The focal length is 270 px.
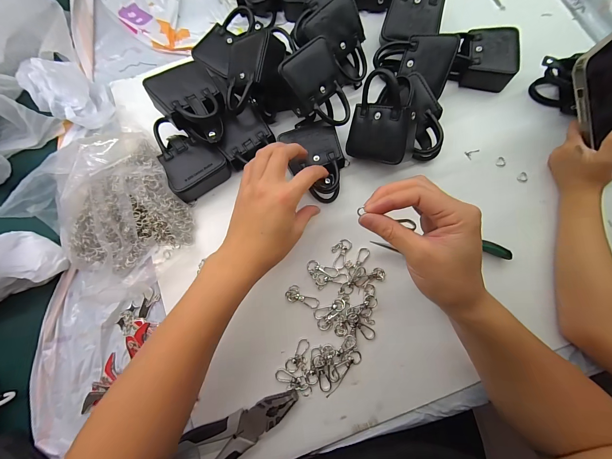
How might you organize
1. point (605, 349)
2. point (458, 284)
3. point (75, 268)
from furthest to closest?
point (75, 268)
point (605, 349)
point (458, 284)

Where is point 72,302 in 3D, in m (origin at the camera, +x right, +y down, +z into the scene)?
(-0.298, 0.094, 0.341)

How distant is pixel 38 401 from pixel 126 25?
1.791 ft

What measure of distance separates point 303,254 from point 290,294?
2.07 inches

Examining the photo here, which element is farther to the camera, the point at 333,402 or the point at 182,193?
the point at 182,193

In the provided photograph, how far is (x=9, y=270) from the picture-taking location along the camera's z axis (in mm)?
302

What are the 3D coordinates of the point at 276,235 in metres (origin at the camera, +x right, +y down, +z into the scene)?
(-0.029, 0.006, 0.260)

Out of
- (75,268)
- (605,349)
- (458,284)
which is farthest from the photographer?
(75,268)

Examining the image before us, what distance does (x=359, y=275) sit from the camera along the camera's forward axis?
1.082 ft

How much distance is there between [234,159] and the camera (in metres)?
0.342

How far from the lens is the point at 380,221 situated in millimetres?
220

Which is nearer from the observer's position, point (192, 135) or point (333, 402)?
point (333, 402)

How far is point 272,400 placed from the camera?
296 mm

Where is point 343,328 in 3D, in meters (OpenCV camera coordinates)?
(0.044, 0.118, 0.318)

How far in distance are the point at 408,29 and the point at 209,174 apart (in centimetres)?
32.8

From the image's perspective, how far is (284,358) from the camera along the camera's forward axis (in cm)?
31.5

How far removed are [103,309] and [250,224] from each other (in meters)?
0.237

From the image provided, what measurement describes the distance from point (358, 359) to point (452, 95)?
0.377 m

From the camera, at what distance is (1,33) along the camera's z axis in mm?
367

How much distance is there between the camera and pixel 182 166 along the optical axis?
33.5 centimetres

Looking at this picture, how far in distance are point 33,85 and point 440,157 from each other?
22.07 inches

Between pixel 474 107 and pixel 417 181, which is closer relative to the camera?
pixel 417 181

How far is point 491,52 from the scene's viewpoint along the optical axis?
353 mm
